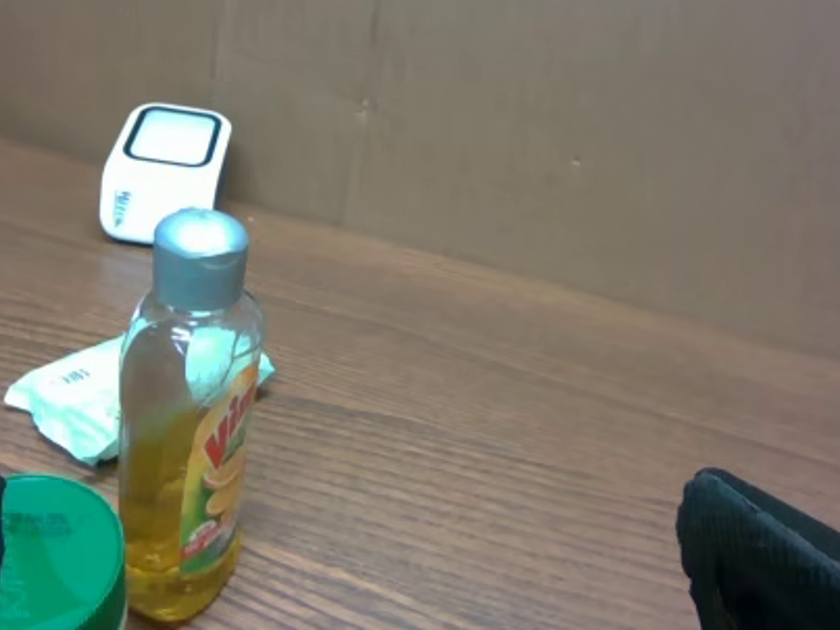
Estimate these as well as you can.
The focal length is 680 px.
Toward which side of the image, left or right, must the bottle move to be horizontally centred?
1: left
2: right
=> 2
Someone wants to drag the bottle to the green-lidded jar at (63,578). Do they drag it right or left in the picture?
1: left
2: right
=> 1
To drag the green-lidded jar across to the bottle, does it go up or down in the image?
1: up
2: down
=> 1
